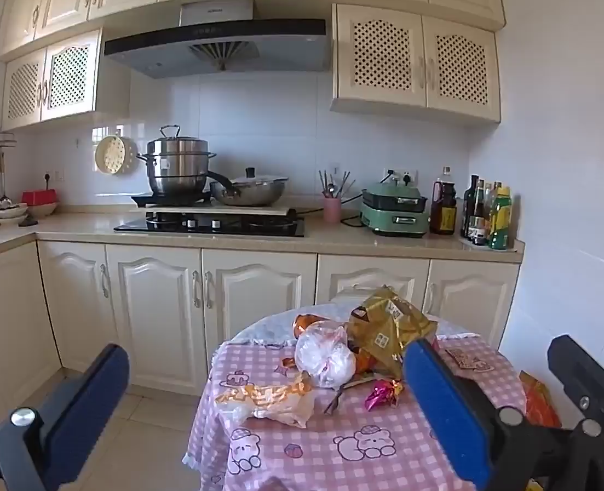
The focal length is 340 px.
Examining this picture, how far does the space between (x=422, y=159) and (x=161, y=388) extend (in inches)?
65.96

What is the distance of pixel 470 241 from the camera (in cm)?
129.3

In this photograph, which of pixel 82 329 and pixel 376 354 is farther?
pixel 82 329

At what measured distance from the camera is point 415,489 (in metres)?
0.308

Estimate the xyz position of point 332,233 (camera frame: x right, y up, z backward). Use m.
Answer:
(0.118, 0.048, -1.312)

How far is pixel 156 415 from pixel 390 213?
4.263 feet

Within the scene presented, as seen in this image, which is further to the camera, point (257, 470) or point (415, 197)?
point (415, 197)

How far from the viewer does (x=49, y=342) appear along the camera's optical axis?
1.242m

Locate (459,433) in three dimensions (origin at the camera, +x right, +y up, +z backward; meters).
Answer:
(0.045, -0.051, -0.076)

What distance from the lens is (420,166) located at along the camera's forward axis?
163.8cm

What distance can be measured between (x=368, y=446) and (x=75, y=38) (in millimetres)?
1996

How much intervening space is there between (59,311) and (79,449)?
5.272ft

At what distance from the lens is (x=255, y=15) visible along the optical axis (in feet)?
3.862

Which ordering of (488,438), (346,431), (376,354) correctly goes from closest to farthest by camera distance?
(488,438) → (346,431) → (376,354)

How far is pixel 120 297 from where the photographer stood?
121.6 centimetres

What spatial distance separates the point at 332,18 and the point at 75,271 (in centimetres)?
153.8

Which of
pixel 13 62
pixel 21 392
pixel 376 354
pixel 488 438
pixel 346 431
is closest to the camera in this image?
pixel 488 438

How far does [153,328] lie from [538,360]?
4.918 ft

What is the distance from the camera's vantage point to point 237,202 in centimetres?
129.0

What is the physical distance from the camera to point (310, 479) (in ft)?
1.085

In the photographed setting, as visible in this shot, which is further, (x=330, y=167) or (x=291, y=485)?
(x=330, y=167)

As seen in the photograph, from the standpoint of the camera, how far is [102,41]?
3.992 feet

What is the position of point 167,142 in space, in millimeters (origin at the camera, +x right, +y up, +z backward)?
(-558, 437, -1294)
